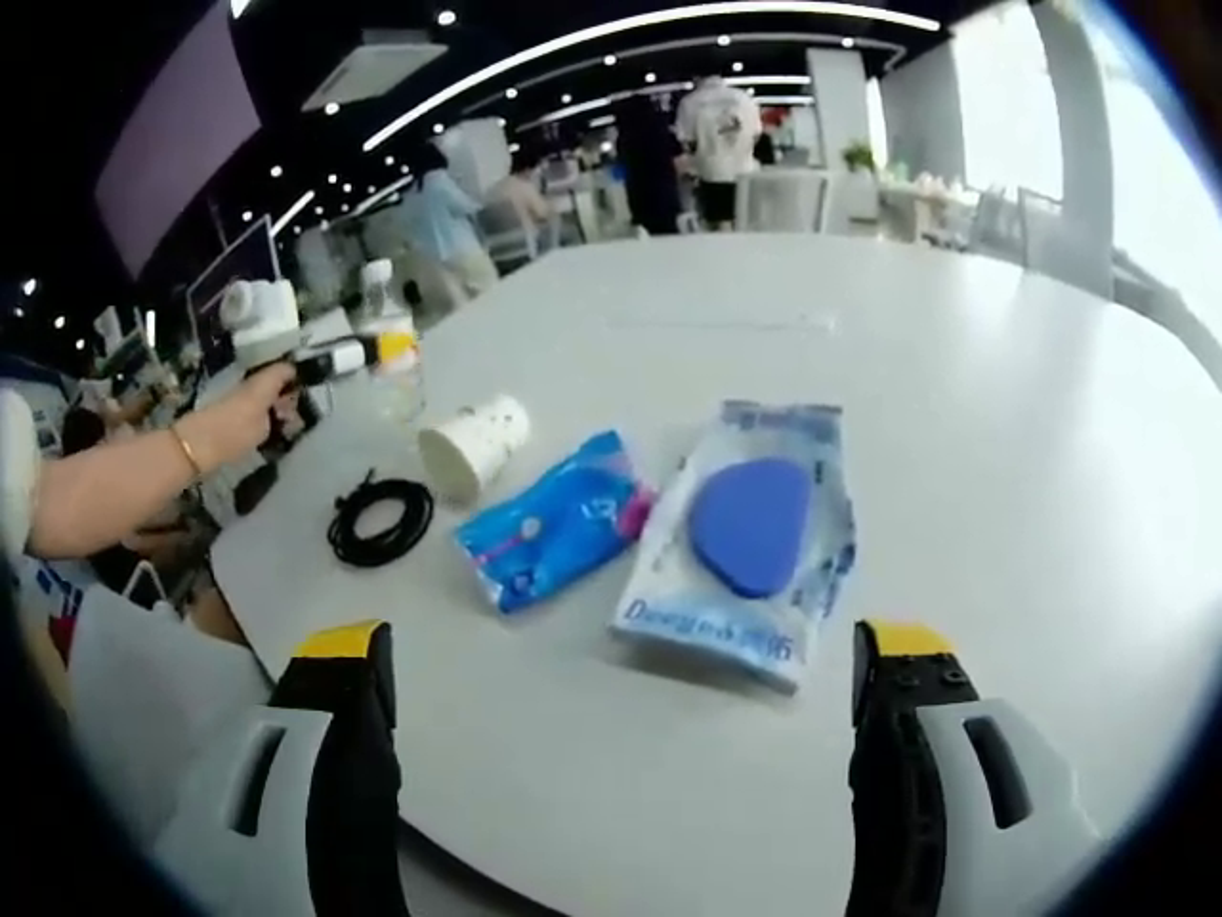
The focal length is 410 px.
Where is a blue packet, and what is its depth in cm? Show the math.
Pixel: (541, 539)
Endpoints: (479, 580), (635, 476)
Size in pixels = √((635 - 479)² + (580 - 476)²) = 187 px
Actual size ≈ 12.2 cm
Distance = focal length × actual size / size in pixels = 410 × 12.2 / 187 = 26.7 cm
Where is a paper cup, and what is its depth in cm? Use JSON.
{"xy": [464, 449], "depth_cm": 29.2}
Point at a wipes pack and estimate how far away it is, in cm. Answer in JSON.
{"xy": [753, 616], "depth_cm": 19.1}
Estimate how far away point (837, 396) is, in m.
0.333
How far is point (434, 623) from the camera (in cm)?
23.6
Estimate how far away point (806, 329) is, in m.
0.439
